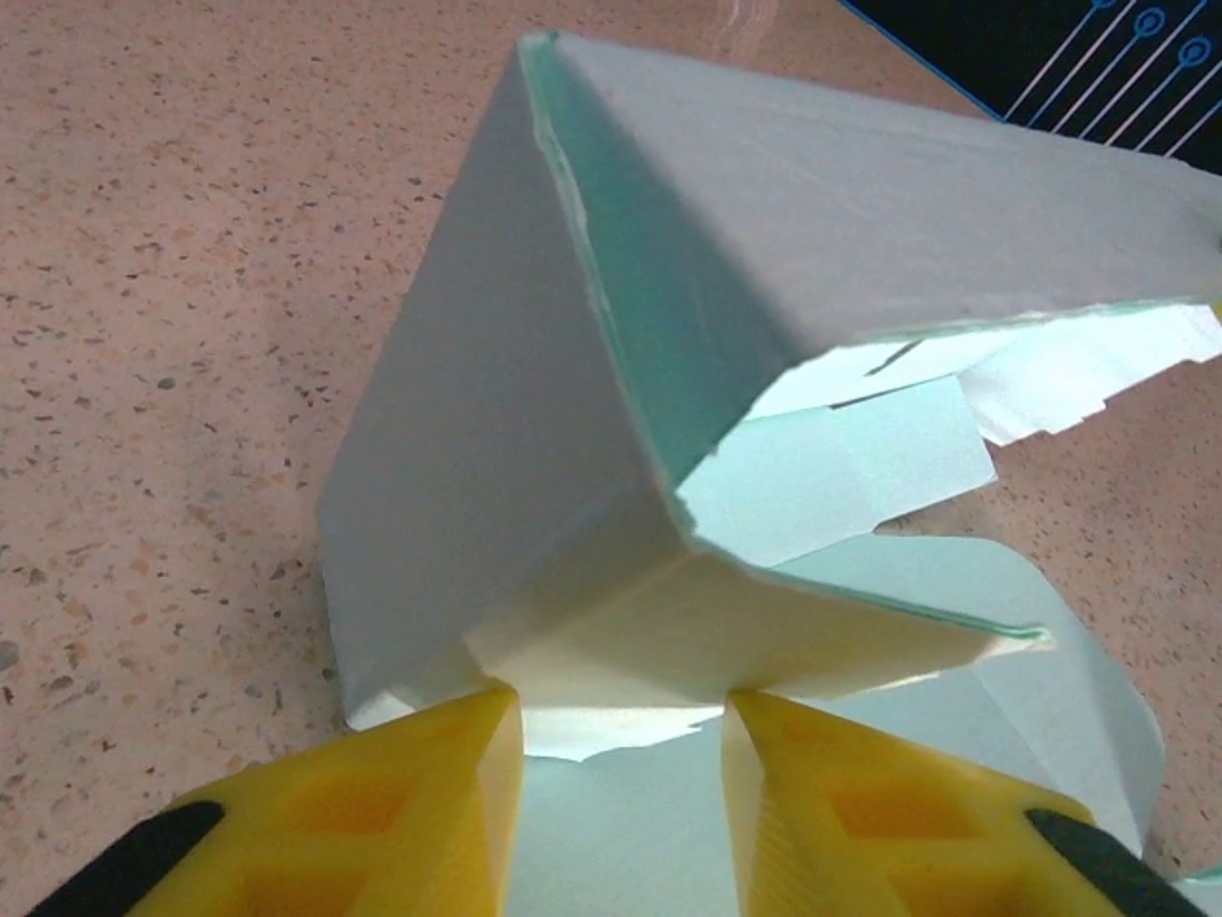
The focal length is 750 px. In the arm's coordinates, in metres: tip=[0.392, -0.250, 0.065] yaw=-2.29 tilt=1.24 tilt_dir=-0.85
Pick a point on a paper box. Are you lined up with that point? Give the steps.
Paper box: pixel (573, 383)
Where the gripper would land if lowered vertically: (621, 730)
Error right in the picture ~ -0.022 m
Error up in the picture ~ 0.009 m
Picture right, in the arm's axes = (cos(yaw), sin(yaw)) = (cos(-2.29), sin(-2.29)) = (-0.659, -0.752)
Picture up, in the arm's axes = (-sin(yaw), cos(yaw)) = (0.752, -0.659)
Move = error right * picture right + error up * picture up = -0.022 * (-0.659, -0.752) + 0.009 * (0.752, -0.659) = (0.021, 0.011) m
New position = tip + move = (0.392, -0.250) + (0.021, 0.011) = (0.413, -0.239) m
Distance to move = sqrt(0.021**2 + 0.011**2) = 0.024 m
Lined up (within 0.02 m)? 0.024 >= 0.02, so no
